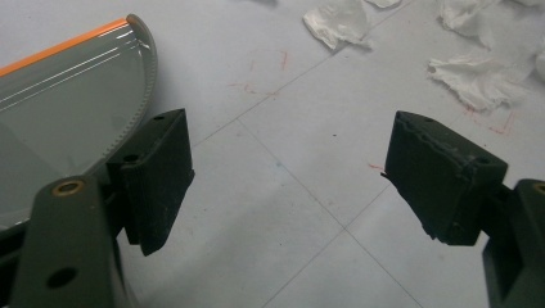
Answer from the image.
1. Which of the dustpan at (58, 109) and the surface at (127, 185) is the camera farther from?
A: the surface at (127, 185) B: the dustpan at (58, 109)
B
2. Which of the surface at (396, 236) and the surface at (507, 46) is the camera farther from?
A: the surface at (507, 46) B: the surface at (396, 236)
A
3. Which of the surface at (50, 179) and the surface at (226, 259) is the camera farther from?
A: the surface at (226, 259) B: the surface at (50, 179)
B
